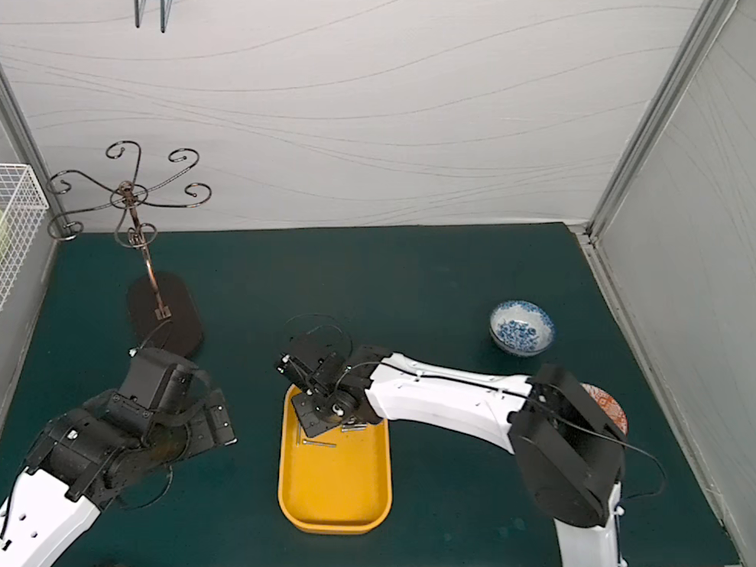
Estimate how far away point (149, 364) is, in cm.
55.7
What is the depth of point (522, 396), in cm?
51.9
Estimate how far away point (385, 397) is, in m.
0.620
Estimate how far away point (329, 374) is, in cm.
71.2
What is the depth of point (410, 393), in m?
0.600
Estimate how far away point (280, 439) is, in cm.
86.0
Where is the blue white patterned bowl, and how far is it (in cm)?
(523, 328), 105.9 cm
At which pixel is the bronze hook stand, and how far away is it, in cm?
(165, 315), 107.2 cm
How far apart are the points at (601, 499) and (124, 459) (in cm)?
42.7
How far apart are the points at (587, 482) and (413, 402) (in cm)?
17.4
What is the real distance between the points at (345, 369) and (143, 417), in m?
0.244
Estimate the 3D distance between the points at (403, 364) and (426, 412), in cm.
6.2
